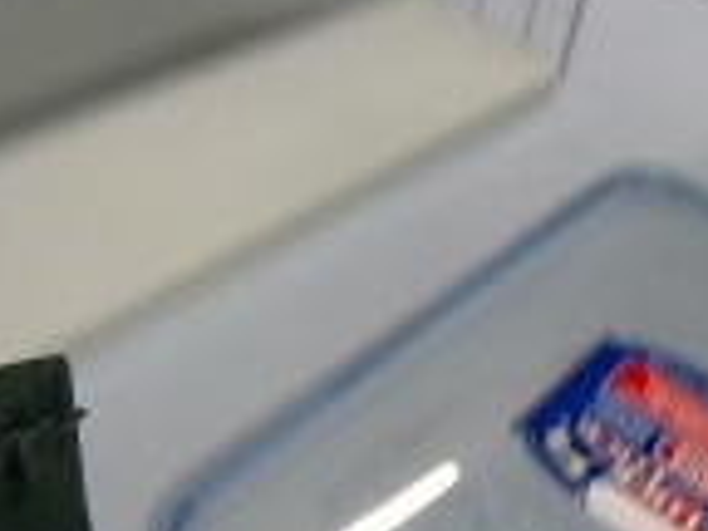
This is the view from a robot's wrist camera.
Tell me the distance from the viewpoint to point (110, 385). In m, please.
0.305
Straight-line distance, point (464, 31) to point (400, 27) in m?
0.028
the depth at point (503, 115) in m?
0.426
Compute the depth of point (400, 27) in camera coordinates. In m, please.
0.450
Is it the case that point (76, 7) is closer to the camera than point (479, 499)? Write 1 for yes and 0 for no.
0
how far away is point (464, 31) from the camera in this shot
In m, please.
0.455
What's the distance to point (22, 51) from the camera position in m?
0.398
